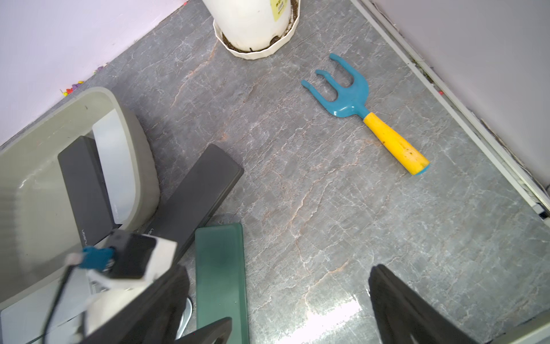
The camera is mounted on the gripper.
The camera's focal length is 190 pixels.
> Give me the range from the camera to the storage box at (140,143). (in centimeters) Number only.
33.0
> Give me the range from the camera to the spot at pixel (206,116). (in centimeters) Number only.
35.4
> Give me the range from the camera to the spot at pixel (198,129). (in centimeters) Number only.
35.3
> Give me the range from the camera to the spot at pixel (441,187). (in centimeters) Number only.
26.3
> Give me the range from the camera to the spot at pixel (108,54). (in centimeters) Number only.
43.5
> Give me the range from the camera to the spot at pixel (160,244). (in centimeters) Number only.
16.2
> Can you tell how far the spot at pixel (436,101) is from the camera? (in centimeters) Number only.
28.5
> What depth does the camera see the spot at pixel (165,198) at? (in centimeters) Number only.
34.0
